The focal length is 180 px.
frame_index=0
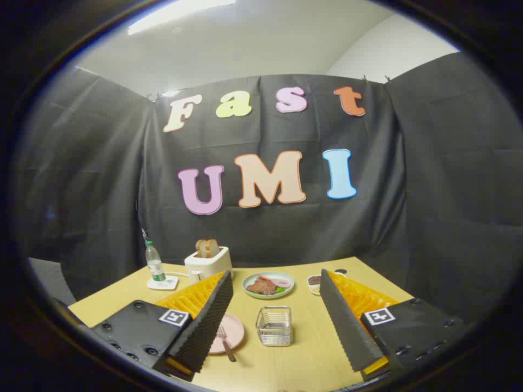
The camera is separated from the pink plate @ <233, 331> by 341 mm.
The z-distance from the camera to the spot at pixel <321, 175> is 906 mm.
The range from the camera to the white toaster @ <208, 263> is 559 mm.
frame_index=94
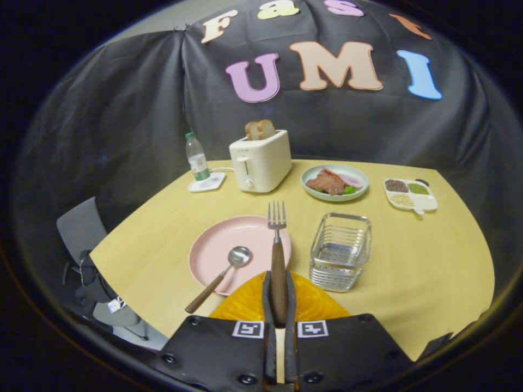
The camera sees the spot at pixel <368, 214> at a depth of 381 mm.
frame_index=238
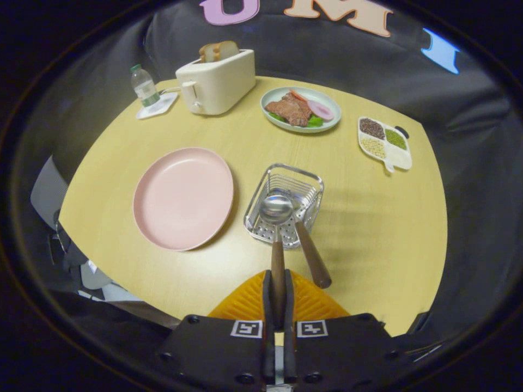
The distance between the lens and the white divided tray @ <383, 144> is 360 mm.
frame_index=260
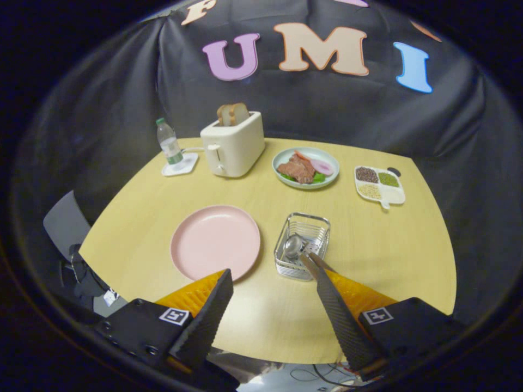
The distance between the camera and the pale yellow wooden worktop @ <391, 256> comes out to 308 mm.
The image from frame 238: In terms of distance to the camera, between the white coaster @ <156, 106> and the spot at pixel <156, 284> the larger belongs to the white coaster @ <156, 106>.
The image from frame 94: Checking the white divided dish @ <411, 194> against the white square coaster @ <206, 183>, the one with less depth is the white divided dish.
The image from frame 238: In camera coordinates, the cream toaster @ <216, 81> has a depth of 301 mm.
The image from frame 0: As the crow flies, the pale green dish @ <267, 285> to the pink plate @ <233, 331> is 257 mm.
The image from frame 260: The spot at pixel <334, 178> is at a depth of 486 mm.
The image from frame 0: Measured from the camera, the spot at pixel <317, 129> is 912 mm away.
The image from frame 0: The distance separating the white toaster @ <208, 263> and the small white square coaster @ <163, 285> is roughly 302 mm.
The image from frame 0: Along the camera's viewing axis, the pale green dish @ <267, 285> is 571 mm out.
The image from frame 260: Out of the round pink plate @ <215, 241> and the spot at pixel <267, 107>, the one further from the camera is the spot at pixel <267, 107>.
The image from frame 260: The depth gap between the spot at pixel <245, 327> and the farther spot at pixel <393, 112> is 263 mm.
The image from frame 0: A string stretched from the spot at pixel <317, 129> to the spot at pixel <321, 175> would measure 308 mm.
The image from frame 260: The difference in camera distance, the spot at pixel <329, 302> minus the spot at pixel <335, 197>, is -371 mm.
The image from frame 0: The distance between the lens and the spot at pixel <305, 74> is 928 mm.
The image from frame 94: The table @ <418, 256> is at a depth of 231 mm.
